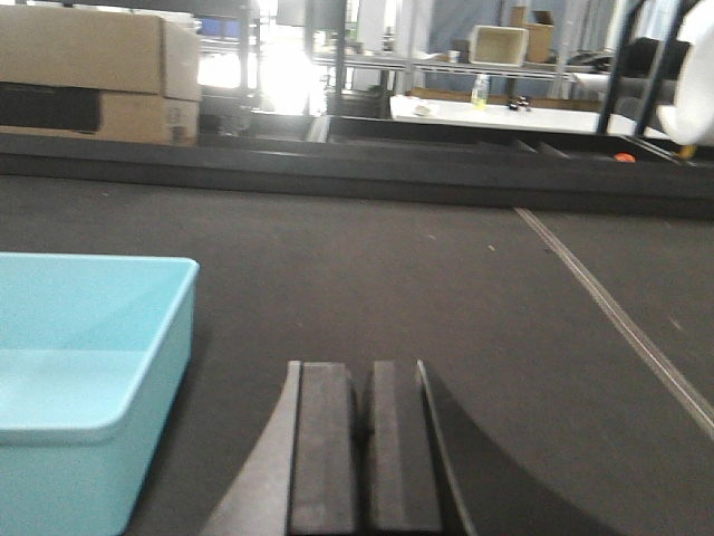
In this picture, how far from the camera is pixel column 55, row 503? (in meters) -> 0.331
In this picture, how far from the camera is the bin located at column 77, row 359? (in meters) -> 0.522
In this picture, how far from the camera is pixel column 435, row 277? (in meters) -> 0.734
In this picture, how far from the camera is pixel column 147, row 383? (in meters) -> 0.372
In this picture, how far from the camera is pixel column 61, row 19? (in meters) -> 0.930
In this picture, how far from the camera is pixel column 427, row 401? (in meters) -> 0.099
